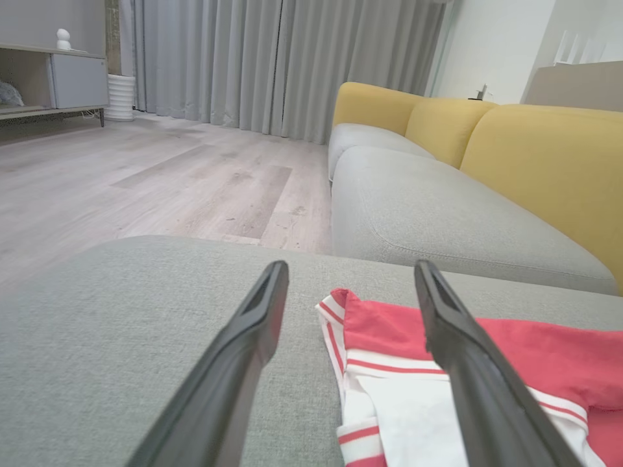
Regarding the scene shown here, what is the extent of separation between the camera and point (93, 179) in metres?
1.529

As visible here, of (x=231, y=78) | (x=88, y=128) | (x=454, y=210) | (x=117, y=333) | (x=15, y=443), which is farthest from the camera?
(x=231, y=78)

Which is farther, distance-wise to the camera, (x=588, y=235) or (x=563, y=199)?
(x=563, y=199)

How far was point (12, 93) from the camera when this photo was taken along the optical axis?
1.929 m

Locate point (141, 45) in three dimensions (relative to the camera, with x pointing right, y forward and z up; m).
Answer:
(-1.634, 3.264, 1.820)

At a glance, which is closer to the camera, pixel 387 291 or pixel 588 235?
pixel 387 291

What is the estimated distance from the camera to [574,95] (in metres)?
1.221

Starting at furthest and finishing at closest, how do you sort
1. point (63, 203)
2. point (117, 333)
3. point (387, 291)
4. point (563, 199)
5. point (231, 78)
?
point (231, 78)
point (63, 203)
point (563, 199)
point (387, 291)
point (117, 333)

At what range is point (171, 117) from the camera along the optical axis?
11.486 ft

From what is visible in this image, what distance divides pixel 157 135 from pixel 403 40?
8.145ft

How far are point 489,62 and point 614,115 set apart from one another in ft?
4.951

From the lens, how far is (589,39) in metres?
1.413

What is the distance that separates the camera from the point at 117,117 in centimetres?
281.0

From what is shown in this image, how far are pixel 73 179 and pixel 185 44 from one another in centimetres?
237.8

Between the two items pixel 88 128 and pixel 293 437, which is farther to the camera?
pixel 88 128

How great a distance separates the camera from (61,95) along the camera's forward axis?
207.5 cm

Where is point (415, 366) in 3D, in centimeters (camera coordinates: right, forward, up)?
(7.0, 20.2, -9.0)

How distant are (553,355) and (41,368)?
363mm

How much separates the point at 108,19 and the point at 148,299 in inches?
125.68

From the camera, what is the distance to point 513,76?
1673 millimetres

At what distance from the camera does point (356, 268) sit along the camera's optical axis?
0.377m

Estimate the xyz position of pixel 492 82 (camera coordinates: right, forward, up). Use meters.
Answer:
(1.138, 1.899, 0.960)

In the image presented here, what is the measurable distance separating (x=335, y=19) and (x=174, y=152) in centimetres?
210.6
